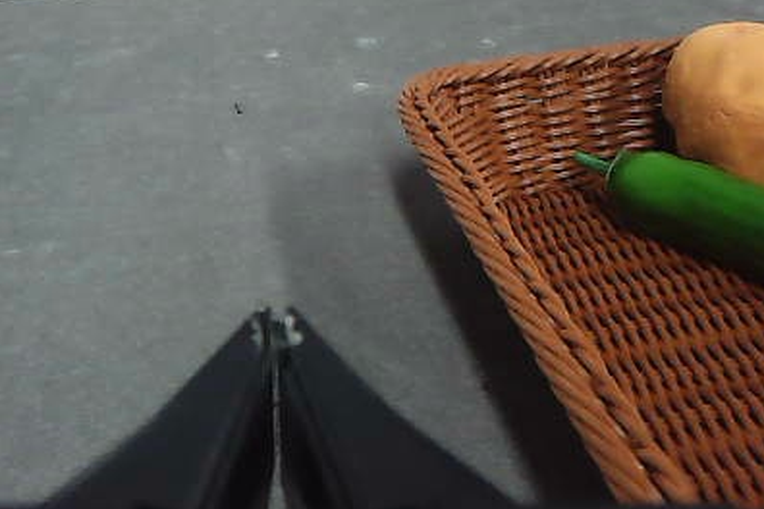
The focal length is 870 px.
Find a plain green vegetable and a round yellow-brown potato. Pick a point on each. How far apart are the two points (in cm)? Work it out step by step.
Plain green vegetable: pixel (726, 218), depth: about 32.2 cm
Round yellow-brown potato: pixel (759, 107), depth: about 33.2 cm
Difference across the image: about 4.5 cm
Depth difference = 33.2 - 32.2 = 1.0 cm
Distance = sqrt(difference across the image^2 + depth difference^2) = sqrt(4.5^2 + 1.0^2) = 4.6 cm
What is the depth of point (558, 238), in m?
0.363
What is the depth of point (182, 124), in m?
0.517
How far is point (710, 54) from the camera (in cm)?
35.7
